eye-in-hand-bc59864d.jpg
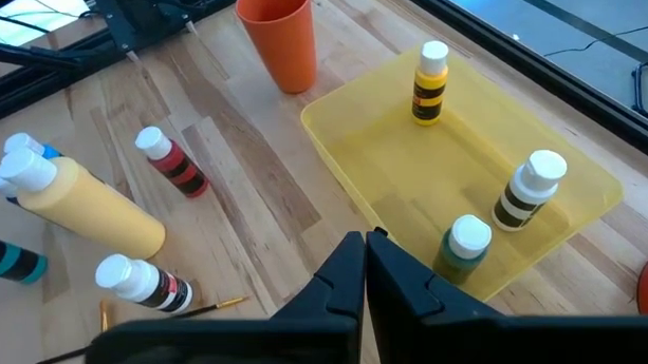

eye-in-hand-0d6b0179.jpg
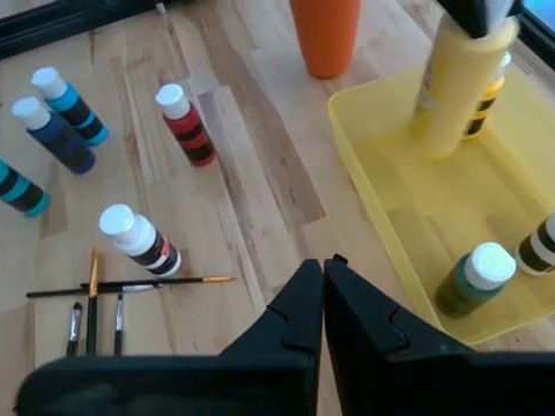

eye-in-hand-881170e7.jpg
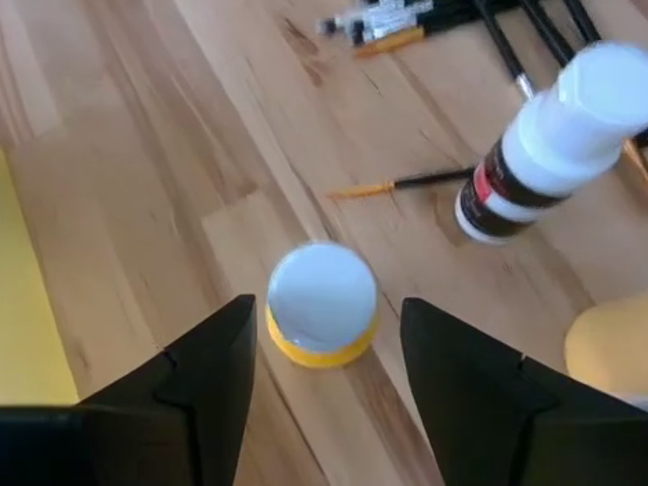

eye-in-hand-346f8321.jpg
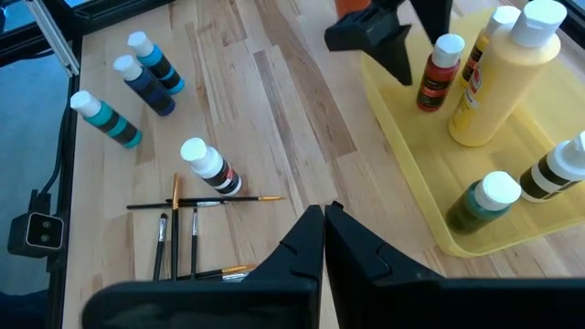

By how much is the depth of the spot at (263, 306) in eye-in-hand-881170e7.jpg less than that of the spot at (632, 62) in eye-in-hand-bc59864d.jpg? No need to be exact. 1237 mm
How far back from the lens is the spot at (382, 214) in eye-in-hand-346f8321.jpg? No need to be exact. 335 mm
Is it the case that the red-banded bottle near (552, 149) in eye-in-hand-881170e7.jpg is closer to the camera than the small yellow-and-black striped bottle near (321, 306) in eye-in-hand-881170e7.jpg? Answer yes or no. No
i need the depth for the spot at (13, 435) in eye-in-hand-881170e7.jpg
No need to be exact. 33 mm
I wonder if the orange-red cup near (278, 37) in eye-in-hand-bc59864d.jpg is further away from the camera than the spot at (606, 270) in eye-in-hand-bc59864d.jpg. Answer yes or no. Yes
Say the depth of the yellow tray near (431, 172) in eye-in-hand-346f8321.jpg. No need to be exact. 346 mm
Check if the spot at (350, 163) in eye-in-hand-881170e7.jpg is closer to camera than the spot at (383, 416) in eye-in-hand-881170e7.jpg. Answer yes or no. No
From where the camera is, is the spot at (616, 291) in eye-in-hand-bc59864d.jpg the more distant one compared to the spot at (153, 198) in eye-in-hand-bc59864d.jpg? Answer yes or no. No
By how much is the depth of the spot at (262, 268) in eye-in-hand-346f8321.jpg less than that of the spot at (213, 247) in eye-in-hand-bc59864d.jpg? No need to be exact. 319 mm
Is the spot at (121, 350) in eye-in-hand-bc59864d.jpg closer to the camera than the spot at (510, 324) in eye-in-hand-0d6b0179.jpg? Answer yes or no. Yes
